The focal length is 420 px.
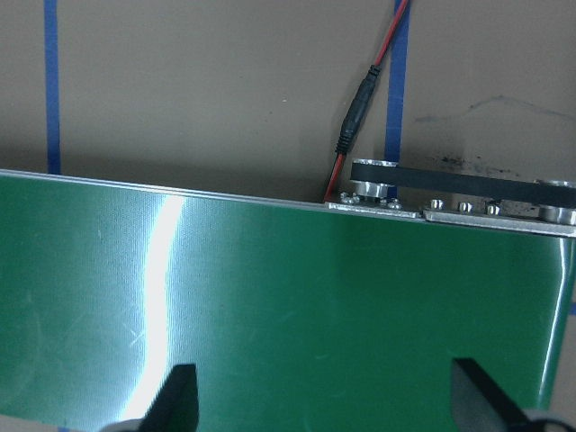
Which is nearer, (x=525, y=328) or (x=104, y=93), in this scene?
(x=525, y=328)

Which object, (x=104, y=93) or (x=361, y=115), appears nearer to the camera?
(x=361, y=115)

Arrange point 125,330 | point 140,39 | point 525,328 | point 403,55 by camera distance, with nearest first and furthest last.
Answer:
point 525,328, point 125,330, point 403,55, point 140,39

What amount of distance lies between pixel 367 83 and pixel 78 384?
259 millimetres

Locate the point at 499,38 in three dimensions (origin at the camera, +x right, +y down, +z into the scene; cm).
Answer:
(12.9, -10.9, 25.8)

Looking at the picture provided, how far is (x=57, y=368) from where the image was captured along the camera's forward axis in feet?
0.83

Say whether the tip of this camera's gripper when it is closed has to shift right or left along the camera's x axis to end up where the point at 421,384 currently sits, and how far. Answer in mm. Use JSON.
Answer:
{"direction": "right", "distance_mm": 58}

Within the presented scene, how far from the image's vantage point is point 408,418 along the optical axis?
22.7 cm

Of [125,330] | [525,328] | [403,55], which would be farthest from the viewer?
[403,55]

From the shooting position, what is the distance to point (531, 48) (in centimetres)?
25.7

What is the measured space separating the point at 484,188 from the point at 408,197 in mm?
63

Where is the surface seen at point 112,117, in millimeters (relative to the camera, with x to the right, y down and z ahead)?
(-128, -68, 295)

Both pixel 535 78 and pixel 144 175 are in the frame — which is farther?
pixel 144 175

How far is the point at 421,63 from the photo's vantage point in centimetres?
26.6

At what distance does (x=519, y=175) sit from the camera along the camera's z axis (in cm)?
26.6

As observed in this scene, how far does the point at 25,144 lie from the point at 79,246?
4.70 inches

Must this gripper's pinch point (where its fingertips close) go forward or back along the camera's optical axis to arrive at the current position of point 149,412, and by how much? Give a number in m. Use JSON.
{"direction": "back", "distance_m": 0.047}

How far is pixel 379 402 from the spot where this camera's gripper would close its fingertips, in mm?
90

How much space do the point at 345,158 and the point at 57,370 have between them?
0.738 feet

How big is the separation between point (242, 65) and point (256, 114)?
34 mm

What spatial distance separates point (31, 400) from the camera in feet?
0.85

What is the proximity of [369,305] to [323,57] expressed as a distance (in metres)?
0.16

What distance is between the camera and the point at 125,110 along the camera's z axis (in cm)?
29.4

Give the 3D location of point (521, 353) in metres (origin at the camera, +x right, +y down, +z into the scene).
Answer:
(0.119, 0.073, 0.215)

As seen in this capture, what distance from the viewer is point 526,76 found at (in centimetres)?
25.9

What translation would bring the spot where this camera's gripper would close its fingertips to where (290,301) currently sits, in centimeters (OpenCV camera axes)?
(-1.3, -1.1, 6.9)

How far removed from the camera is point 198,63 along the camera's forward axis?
0.28 meters
